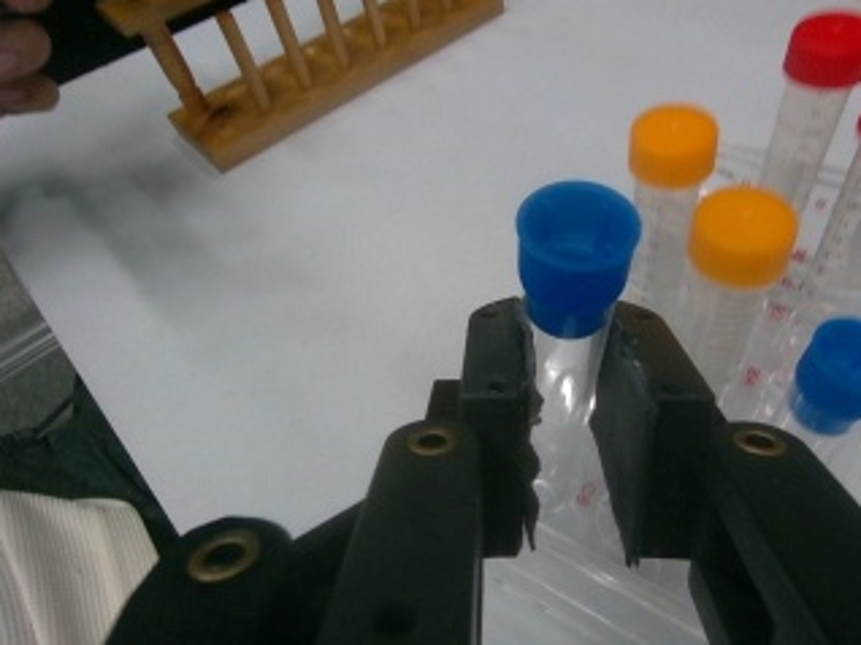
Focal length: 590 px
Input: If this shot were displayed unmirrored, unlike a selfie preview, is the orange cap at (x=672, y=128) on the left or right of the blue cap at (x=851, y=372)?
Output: left
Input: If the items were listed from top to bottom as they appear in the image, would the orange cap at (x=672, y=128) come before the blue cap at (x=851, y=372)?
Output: yes
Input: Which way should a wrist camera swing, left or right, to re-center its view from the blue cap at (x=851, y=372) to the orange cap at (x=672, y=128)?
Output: left
